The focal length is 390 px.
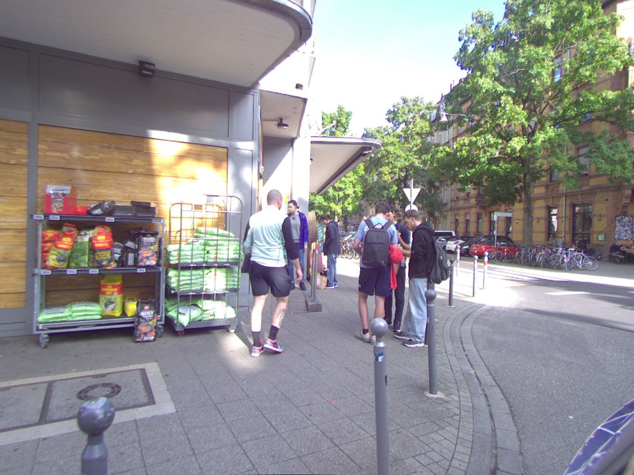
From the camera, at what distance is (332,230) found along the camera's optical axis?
30.4 ft

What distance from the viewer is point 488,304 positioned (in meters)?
8.46

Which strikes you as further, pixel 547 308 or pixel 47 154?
pixel 547 308

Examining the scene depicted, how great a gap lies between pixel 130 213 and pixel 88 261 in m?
0.73

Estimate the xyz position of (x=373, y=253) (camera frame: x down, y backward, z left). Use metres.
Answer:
(0.19, -4.87, -0.68)

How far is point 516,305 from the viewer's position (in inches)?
331

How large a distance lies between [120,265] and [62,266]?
0.60 metres

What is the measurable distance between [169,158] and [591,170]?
2960cm

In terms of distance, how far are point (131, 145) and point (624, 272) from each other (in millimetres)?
20172

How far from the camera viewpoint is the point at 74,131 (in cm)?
474

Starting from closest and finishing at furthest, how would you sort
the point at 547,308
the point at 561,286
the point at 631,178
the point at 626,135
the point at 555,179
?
the point at 547,308 < the point at 561,286 < the point at 631,178 < the point at 626,135 < the point at 555,179

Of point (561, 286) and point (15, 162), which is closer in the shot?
point (15, 162)

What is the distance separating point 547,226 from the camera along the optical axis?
102 ft

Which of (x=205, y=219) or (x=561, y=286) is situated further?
(x=561, y=286)

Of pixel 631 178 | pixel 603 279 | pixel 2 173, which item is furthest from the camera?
pixel 631 178

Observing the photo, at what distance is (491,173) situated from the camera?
24954 mm

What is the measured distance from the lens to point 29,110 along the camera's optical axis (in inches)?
176

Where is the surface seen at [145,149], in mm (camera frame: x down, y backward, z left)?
(-1144, -5172, 2322)

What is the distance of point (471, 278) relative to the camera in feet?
41.8

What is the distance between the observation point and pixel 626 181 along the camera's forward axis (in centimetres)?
2472

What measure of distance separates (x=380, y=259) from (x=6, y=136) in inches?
182

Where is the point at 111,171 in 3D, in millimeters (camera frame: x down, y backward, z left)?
(-825, -4982, 2690)

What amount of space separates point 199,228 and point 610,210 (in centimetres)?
2851
